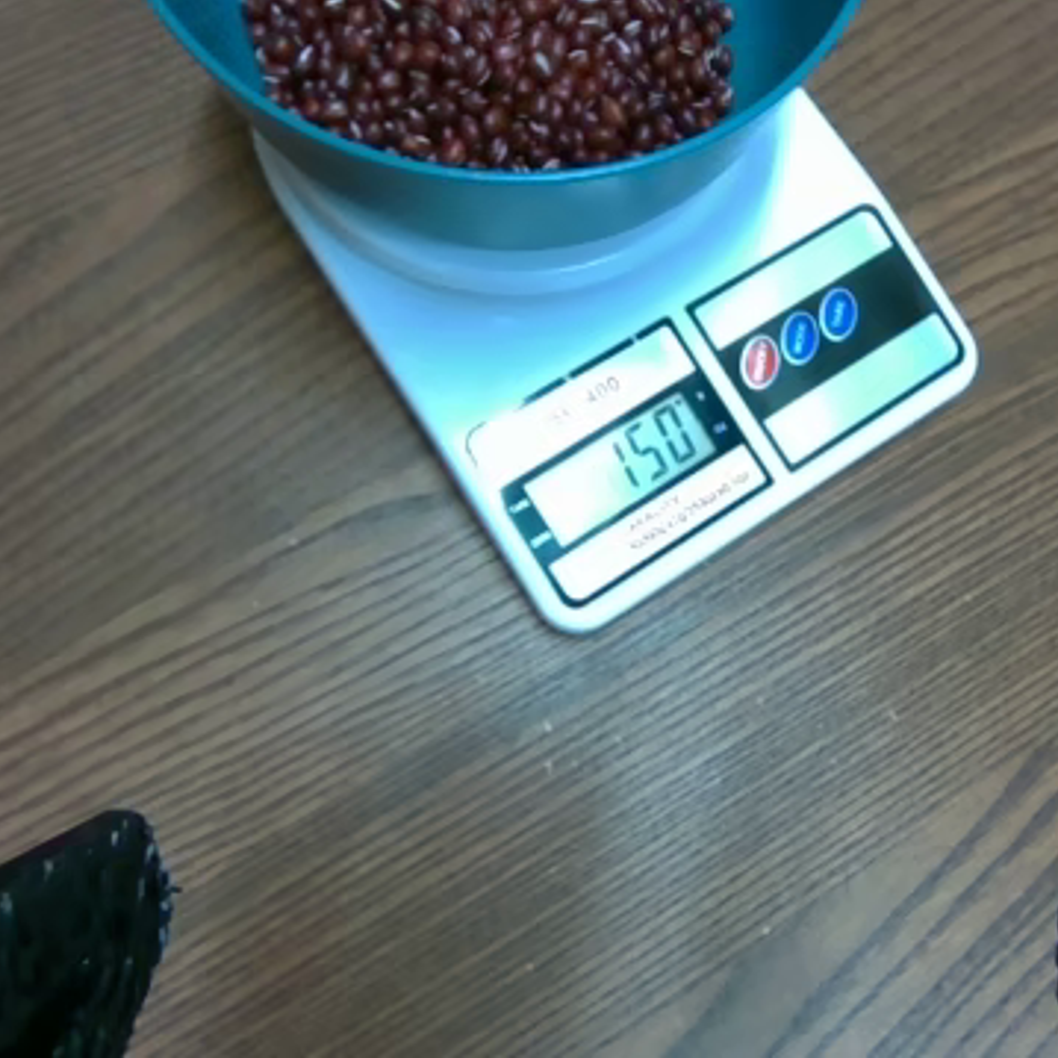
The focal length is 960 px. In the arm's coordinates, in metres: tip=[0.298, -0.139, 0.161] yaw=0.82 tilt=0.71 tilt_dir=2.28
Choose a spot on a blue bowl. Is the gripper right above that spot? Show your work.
Blue bowl: at (484, 207)
Spot straight below the gripper: (570, 808)
Error right in the image ≈ -0.024 m
Error up in the image ≈ 0.125 m
Image right, in the arm's axes = (cos(yaw), sin(yaw)) = (cos(0.82), sin(0.82)) = (0.682, 0.731)
Image up, in the arm's axes = (-sin(yaw), cos(yaw)) = (-0.731, 0.682)
Move = error right · image right + error up · image up = -0.024 · (0.682, 0.731) + 0.125 · (-0.731, 0.682) = (-0.108, 0.068) m
Target = tip + move = (0.298, -0.139) + (-0.108, 0.068) = (0.190, -0.071) m
Length of the move = √((-0.108)² + 0.068²) = 0.128 m
Lined up (within 0.02 m)? 0.128 ≥ 0.02, so no
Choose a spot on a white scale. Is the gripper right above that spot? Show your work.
White scale: at (652, 375)
Spot straight below the gripper: (570, 808)
Error right in the image ≈ 0.019 m
Error up in the image ≈ 0.116 m
Image right, in the arm's axes = (cos(yaw), sin(yaw)) = (cos(0.82), sin(0.82)) = (0.682, 0.731)
Image up, in the arm's axes = (-sin(yaw), cos(yaw)) = (-0.731, 0.682)
Move = error right · image right + error up · image up = 0.019 · (0.682, 0.731) + 0.116 · (-0.731, 0.682) = (-0.072, 0.093) m
Target = tip + move = (0.298, -0.139) + (-0.072, 0.093) = (0.226, -0.046) m
Length of the move = √((-0.072)² + 0.093²) = 0.118 m
Lined up (within 0.02 m)? 0.118 ≥ 0.02, so no
